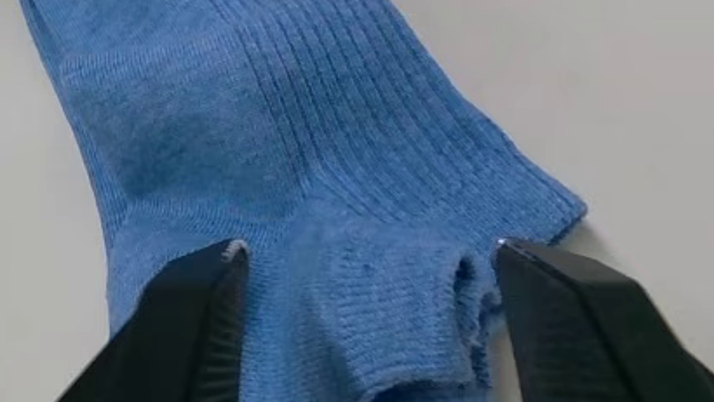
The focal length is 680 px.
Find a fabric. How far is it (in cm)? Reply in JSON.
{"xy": [246, 89], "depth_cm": 14.1}
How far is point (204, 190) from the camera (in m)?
0.145
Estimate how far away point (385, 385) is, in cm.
10.1
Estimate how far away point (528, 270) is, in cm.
8.7
